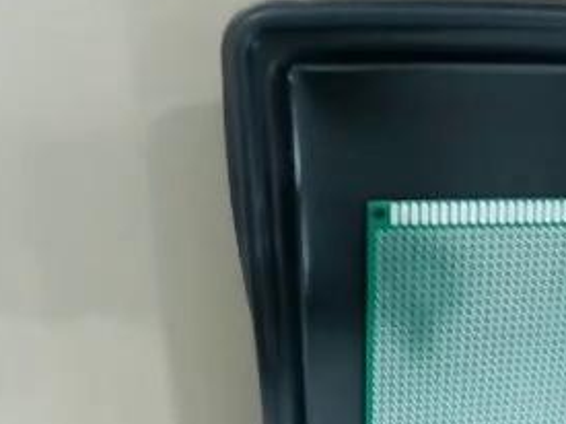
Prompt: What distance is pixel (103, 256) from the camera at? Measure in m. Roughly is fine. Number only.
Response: 0.17

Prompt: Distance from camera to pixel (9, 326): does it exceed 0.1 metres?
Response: Yes

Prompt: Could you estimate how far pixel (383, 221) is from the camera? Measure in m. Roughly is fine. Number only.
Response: 0.18

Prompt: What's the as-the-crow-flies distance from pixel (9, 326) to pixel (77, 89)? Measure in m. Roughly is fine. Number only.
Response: 0.06

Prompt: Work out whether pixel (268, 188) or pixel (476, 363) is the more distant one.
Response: pixel (476, 363)

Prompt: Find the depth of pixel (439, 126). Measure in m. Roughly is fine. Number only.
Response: 0.17

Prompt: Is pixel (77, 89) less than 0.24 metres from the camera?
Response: Yes

